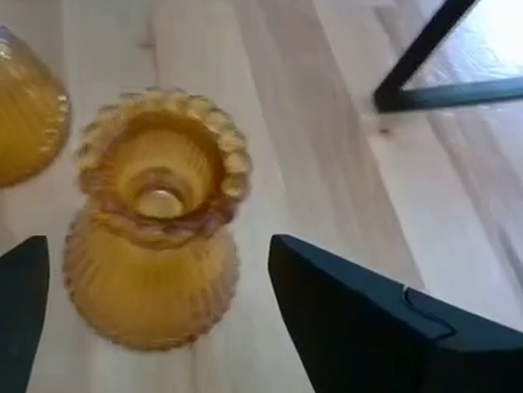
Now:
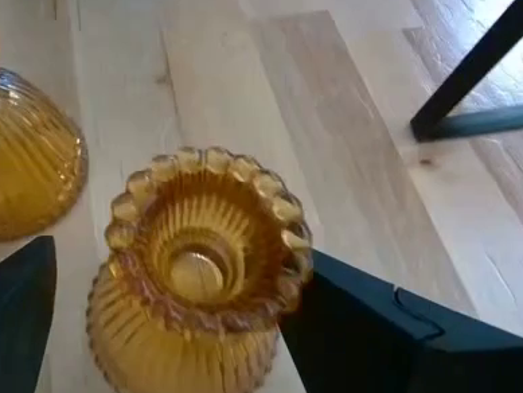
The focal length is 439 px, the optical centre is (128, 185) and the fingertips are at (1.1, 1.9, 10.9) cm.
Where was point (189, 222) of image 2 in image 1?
[153, 158]
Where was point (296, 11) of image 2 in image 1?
out of view
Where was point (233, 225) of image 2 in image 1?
[189, 160]
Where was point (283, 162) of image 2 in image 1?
[253, 127]
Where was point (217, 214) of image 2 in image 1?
[176, 150]
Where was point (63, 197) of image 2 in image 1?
[47, 149]
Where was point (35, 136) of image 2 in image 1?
[22, 91]
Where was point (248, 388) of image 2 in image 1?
[207, 321]
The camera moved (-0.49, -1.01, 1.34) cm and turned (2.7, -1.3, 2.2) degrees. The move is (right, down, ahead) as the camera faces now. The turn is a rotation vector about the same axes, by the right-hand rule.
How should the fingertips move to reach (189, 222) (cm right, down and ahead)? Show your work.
Match in image 1: (153, 158)
Lens distortion: small
Corrected for the turn = (153, 158) rotated by (-2.7, 1.3, -2.2) degrees = (162, 178)
Disparity in y = 178 − 222 = -44 px
Pixels from centre = 178 − 185 = -7 px
Depth = (focal length × move down − pixels from centre × move ahead) / disparity = (439 × (-1.01) − (-7) × 1.34) / (-44) = (-443.39 − (-9.38)) / (-44) = -434.01 / (-44) = 9.9 cm
Right of the camera = (x − centre x) × depth / focal length = (189 − 128) × 9.9 / 439 = 1.4 cm
Down from the camera = (y − centre y) × depth / focal length = (222 − 185) × 9.9 / 439 = 0.8 cm
From the fingertips = (right, down, depth) − fingertips = (1.4, 0.8, 9.9) − (1.1, 1.9, 10.9) = (0.3, -1.1, -1.0) cm
Would the fingertips close on that exact spot? maybe
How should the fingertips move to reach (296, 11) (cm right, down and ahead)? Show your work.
Match in image 1: out of view, so can't triangulate
Depth ≈ 22.6 cm
Right of the camera ≈ 8.7 cm
Down from the camera ≈ -9.1 cm
From the fingertips = (right, down, depth) − fingertips = (8.7, -9.1, 22.6) − (1.1, 1.9, 10.9) = (7.6, -11.0, 11.7) cm
Would the fingertips close on that exact spot? no
